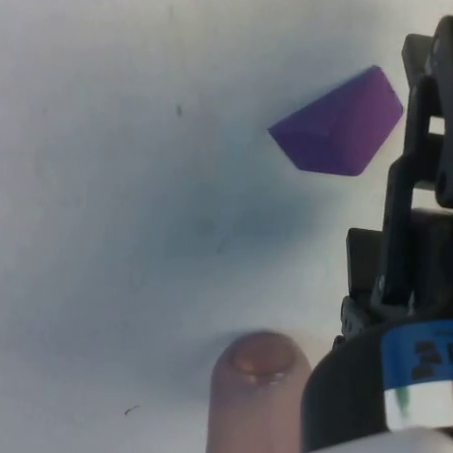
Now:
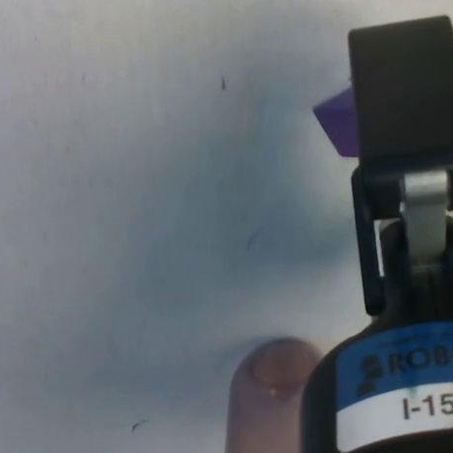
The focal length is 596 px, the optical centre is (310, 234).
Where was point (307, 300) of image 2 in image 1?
[279, 297]
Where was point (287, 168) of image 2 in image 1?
[250, 180]
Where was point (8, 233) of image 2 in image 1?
out of view
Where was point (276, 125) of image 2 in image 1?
[236, 142]
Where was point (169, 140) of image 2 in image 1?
[134, 159]
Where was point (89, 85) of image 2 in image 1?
[52, 114]
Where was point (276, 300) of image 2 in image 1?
[250, 298]
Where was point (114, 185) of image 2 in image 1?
[85, 202]
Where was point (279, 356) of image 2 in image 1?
[257, 348]
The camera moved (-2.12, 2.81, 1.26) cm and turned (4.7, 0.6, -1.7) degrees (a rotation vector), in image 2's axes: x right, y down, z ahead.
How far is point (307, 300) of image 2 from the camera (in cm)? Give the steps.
In image 1: (279, 297)
Lens distortion: small
With the camera's turn undone = (279, 297) rotated by (-4.7, -0.6, 1.7) degrees = (270, 346)
Shift in y = 346 − 300 = 46 px
Pixels from centre = 346 − 234 = 112 px
Depth = (focal length × move down − pixels from centre × move ahead) ÷ shift = (596 × 2.81 − 112 × 1.26) ÷ 46 = (1674.76 − 141.12) ÷ 46 = 1533.64 ÷ 46 = 33.3 cm
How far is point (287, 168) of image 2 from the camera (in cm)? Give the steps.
In image 1: (250, 180)
Lens distortion: small
With the camera's turn undone = (250, 180) rotated by (-4.7, -0.6, 1.7) degrees = (245, 227)
Shift in y = 227 − 168 = 59 px
Pixels from centre = 227 − 234 = -7 px
Depth = (focal length × move down − pixels from centre × move ahead) ÷ shift = (596 × 2.81 − (-7) × 1.26) ÷ 59 = (1674.76 − (-8.82)) ÷ 59 = 1683.58 ÷ 59 = 28.5 cm
